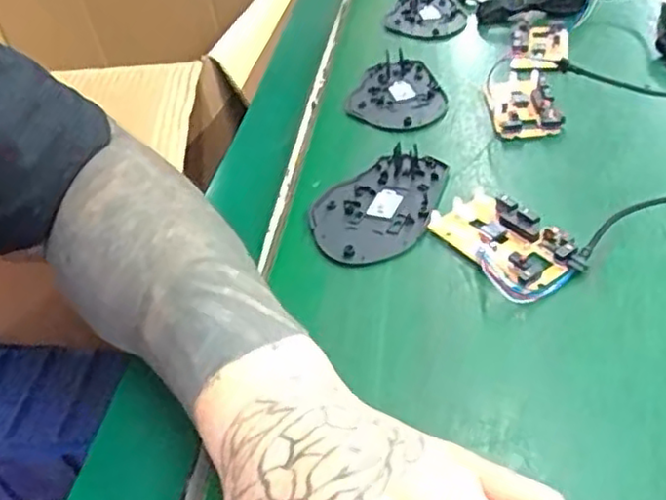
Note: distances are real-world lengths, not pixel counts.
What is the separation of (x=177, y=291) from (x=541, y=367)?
169 mm

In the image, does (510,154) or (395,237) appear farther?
(510,154)

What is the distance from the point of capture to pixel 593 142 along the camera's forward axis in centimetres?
44.5

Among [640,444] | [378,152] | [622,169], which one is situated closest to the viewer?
[640,444]

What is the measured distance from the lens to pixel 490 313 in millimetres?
342

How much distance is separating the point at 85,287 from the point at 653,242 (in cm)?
29.6

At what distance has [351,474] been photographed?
0.204 m

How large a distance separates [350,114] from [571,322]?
254 mm

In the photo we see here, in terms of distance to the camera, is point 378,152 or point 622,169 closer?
point 622,169

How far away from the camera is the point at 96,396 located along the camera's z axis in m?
0.903

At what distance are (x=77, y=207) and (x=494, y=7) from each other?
454mm

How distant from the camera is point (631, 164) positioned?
1.376 ft

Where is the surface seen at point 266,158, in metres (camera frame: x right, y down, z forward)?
(-0.121, -0.167, 1.247)

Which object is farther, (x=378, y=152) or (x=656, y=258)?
(x=378, y=152)

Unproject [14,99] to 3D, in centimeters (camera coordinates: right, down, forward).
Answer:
(-15.0, -7.1, 32.6)

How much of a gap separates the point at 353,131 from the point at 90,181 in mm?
216

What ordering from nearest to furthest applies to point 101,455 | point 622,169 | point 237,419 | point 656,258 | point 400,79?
point 237,419
point 101,455
point 656,258
point 622,169
point 400,79

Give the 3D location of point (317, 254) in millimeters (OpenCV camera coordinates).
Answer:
(-9, 3, 393)

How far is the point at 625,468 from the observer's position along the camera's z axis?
10.70 inches

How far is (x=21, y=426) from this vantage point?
88.3 centimetres

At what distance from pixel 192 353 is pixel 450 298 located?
14.9 cm

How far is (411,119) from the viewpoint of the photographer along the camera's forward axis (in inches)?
19.52

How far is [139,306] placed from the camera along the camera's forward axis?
0.298 metres
